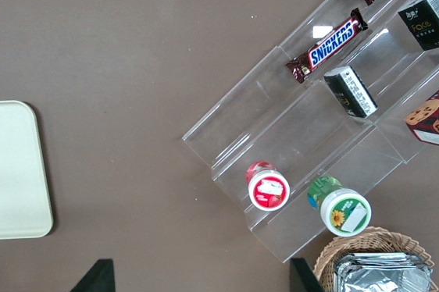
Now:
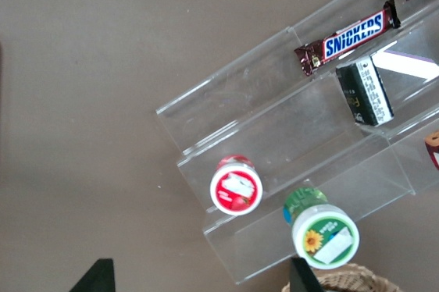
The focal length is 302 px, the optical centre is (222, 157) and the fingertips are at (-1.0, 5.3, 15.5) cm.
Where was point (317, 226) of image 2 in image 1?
[338, 207]
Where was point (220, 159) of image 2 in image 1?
[247, 168]
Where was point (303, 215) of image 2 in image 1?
[326, 201]
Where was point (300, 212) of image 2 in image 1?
[323, 199]
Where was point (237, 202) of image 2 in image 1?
[272, 200]
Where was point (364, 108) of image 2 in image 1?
[353, 106]
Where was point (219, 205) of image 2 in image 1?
[259, 206]
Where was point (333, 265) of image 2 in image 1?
[356, 232]
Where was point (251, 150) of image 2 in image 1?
[269, 155]
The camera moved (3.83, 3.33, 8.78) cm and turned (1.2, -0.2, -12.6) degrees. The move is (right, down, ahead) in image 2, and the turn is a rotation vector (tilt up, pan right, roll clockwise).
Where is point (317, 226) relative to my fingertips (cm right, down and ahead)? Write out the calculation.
Match in image 1: (338, 207)
Lens distortion: small, but the parallax is too slight for a reliable depth
Depth: about 25.6 cm
Right of the camera = (x - centre x) * depth / focal length = (317 - 222) * 25.6 / 302 = 8.1 cm
Down from the camera = (y - centre y) * depth / focal length = (226 - 157) * 25.6 / 302 = 5.8 cm
Offset = (right, down, depth) - fingertips = (8.1, 5.8, 25.6) - (-1.0, 5.3, 15.5) = (9.1, 0.5, 10.1) cm
Is that point where the fingertips would close? no
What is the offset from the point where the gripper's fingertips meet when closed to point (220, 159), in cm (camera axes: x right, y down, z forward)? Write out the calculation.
Match in image 1: (247, 168)
Lens distortion: small
Corrected for the turn = (247, 168) rotated by (-1.2, 0.2, 12.6) degrees = (244, 180)
Shift in x = 244 - 220 = 24 px
Pixels from centre = 244 - 222 = 22 px
Depth = (focal length * move right - pixels from centre * move ahead) / shift = (302 * 3.83 - 22 * 8.78) / 24 = (1156.66 - 193.16) / 24 = 963.5 / 24 = 40.1 cm
Right of the camera = (x - centre x) * depth / focal length = (220 - 222) * 40.1 / 302 = -0.3 cm
Down from the camera = (y - centre y) * depth / focal length = (159 - 157) * 40.1 / 302 = 0.3 cm
Offset = (right, down, depth) - fingertips = (-0.3, 0.3, 40.1) - (-1.0, 5.3, 15.5) = (0.7, -5.0, 24.6) cm
Is that point where the fingertips would close? no
